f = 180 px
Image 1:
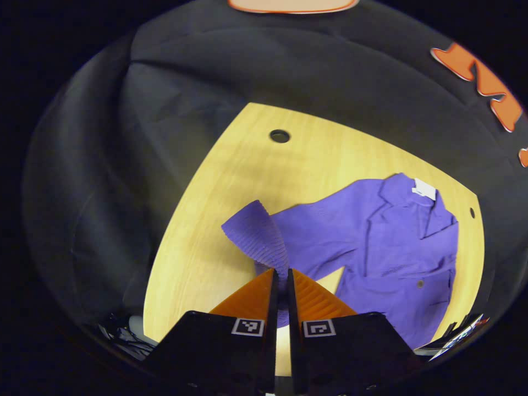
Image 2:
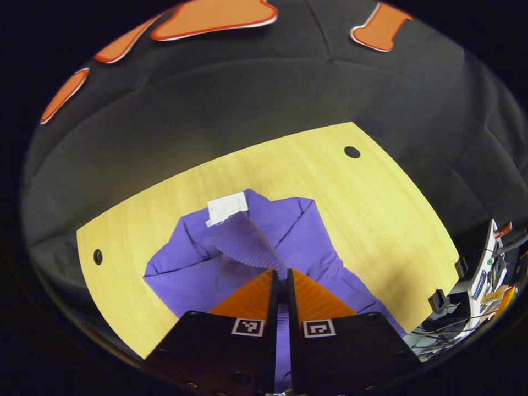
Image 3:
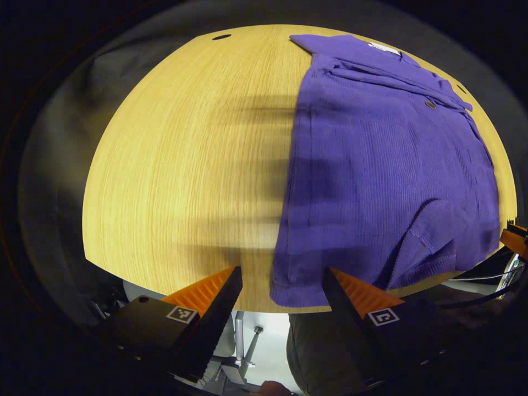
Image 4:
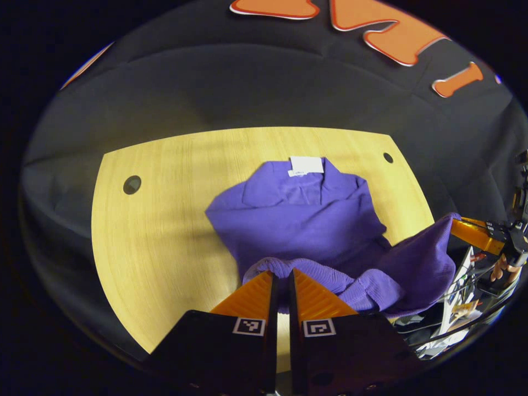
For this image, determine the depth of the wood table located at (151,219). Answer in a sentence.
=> The distance from the camera to the wood table located at (151,219) is 36.7 centimeters.
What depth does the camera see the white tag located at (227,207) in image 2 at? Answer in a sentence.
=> The distance from the camera to the white tag located at (227,207) in image 2 is 39.6 centimeters.
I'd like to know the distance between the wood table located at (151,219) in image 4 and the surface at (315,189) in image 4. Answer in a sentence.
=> Going straight from the wood table located at (151,219) in image 4 to the surface at (315,189) in image 4 covers 43.7 centimeters.
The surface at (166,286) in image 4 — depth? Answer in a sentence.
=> The distance between the camera and the surface at (166,286) in image 4 comes out to 30.7 centimeters.
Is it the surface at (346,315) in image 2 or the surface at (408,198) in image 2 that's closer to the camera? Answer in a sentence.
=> From the camera's viewpoint, the closer of the surface at (346,315) in image 2 and the surface at (408,198) in image 2 is the surface at (346,315) in image 2.
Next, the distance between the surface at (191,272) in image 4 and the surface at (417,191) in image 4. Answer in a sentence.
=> Measured in 3D, the distance from the surface at (191,272) in image 4 to the surface at (417,191) in image 4 is 88.2 centimeters.
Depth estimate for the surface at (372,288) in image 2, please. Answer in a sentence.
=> The surface at (372,288) in image 2 lies at roughly 28.7 centimeters from the camera.
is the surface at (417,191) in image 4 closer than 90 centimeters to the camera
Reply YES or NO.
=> YES
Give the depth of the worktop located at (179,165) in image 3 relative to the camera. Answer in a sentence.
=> The worktop located at (179,165) in image 3 appears at a camera distance of 18.8 centimeters.
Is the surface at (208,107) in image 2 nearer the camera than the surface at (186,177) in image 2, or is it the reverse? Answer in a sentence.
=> Looking at the surface at (208,107) in image 2 and the surface at (186,177) in image 2, what sits nearer the lens is the surface at (208,107) in image 2.
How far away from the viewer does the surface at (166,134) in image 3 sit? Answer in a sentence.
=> The surface at (166,134) in image 3 has a depth from the camera of 20.0 centimeters.
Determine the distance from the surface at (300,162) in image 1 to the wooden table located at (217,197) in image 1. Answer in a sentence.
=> The actual distance between the surface at (300,162) in image 1 and the wooden table located at (217,197) in image 1 is close to 20.6 centimeters.
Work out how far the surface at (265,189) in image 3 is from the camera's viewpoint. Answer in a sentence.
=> Relative to the camera, the surface at (265,189) in image 3 sits at a depth of 17.1 centimeters.
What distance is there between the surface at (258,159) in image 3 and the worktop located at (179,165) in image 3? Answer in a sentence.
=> The actual distance between the surface at (258,159) in image 3 and the worktop located at (179,165) in image 3 is close to 9.5 centimeters.
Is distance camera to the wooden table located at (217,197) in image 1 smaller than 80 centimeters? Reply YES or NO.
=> YES
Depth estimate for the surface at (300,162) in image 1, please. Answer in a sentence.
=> The distance between the lens and the surface at (300,162) in image 1 is 39.5 centimeters.
